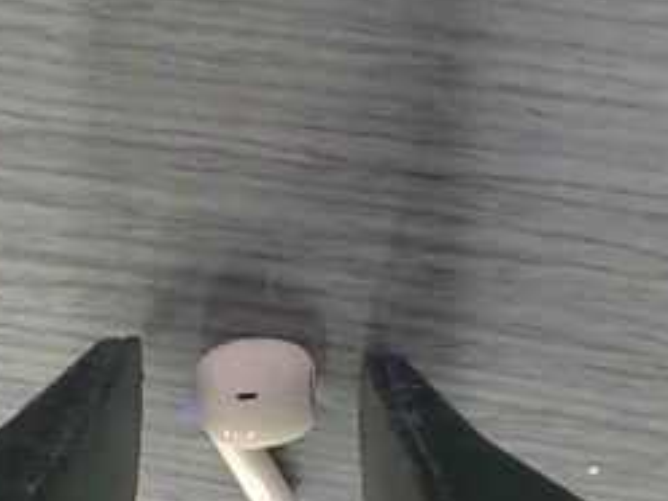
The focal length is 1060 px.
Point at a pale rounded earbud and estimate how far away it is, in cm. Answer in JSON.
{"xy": [251, 381], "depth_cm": 14.8}
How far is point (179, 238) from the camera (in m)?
0.147
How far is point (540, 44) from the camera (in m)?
0.129
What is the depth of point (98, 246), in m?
0.150
